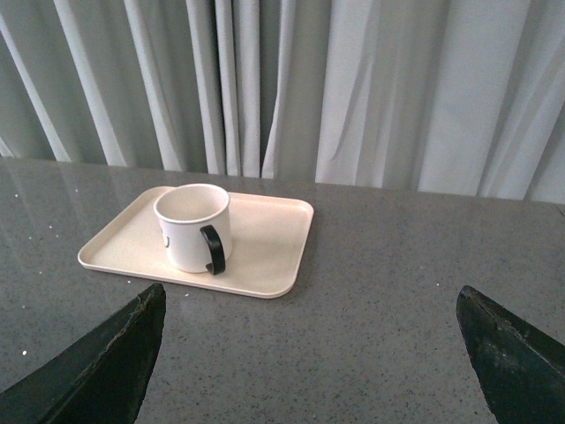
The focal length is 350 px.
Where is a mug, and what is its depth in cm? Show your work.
Pixel: (192, 211)
Edge pixels: (190, 185), (195, 272)
Size in the image = √((195 − 190)² + (272 − 185)²) = 87 px
True size ≈ 12.1 cm
Depth = focal length × true size ÷ size in the image = 350 × 12.1 ÷ 87 = 48.7 cm
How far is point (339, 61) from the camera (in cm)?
53.5
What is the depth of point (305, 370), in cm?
34.4
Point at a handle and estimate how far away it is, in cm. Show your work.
Pixel: (216, 267)
Edge pixels: (210, 226), (217, 274)
Size in the image = √((217 − 210)² + (274 − 226)²) = 49 px
True size ≈ 6.0 cm
Depth = focal length × true size ÷ size in the image = 350 × 6.0 ÷ 49 = 42.9 cm
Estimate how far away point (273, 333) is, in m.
0.38
